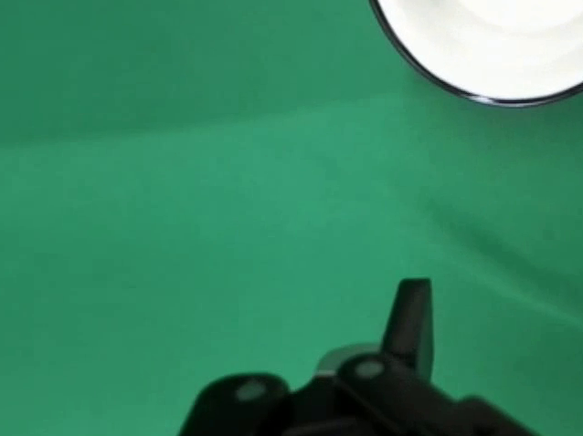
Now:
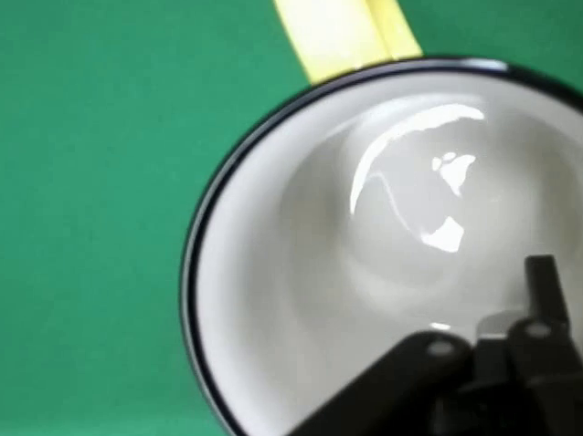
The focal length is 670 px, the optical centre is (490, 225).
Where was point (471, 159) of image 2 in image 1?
out of view
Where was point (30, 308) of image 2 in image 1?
[234, 30]
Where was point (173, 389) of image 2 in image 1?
[333, 87]
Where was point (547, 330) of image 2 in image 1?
on the gripper
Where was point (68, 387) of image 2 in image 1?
[263, 89]
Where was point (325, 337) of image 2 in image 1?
[439, 6]
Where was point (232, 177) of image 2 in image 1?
out of view
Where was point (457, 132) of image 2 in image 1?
out of view
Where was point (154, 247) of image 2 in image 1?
out of view
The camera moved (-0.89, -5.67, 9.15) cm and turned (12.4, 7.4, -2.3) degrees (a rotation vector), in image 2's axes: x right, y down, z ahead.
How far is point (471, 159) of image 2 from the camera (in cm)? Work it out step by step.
In image 1: out of view, so can't triangulate
Depth ≈ 19.1 cm
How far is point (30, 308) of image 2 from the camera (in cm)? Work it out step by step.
In image 1: (234, 30)
Lens distortion: small
Corrected for the turn = (234, 30) rotated by (-12.4, -7.4, 2.3) degrees = (147, 162)
Parallax in y = 162 - 308 = -146 px
Pixels from centre = 162 - 225 = -63 px
Depth = (focal length · move down - pixels from centre · move ahead) / parallax = (670 · (-5.67) - (-63) · 9.15) / (-146) = (-3798.9 - (-576.45)) / (-146) = -3222.45 / (-146) = 22.1 cm
